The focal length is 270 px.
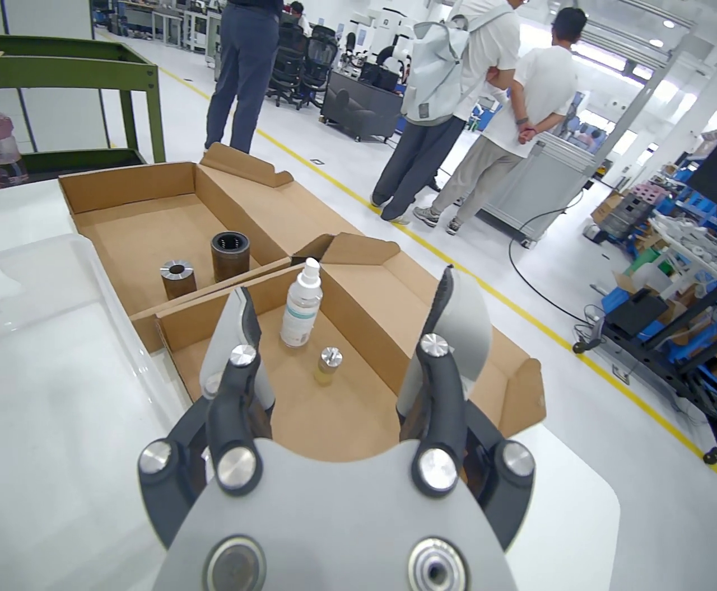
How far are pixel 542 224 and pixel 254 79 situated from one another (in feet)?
7.560

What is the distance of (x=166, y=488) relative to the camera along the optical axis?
0.200 feet

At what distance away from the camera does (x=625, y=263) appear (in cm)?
268.7

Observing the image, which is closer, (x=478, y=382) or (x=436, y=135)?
(x=478, y=382)

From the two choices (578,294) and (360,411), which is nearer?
(360,411)

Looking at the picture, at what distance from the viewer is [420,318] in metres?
0.433

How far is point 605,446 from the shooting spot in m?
1.051

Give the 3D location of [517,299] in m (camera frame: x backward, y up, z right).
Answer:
(-1.684, -0.102, 1.077)

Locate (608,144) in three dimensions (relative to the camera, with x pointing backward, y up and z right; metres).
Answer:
(-1.654, 0.940, 1.752)

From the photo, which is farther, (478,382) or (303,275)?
(478,382)

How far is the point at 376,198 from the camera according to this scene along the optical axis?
206.1cm

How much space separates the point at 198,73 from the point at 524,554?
5257 millimetres

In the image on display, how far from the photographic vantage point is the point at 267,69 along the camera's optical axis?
1.568 meters

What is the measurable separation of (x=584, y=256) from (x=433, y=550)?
336.9 cm

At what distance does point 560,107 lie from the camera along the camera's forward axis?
1.301m

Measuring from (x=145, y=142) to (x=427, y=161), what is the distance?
1.986 meters

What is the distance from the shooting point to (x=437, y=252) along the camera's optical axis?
186.2 cm

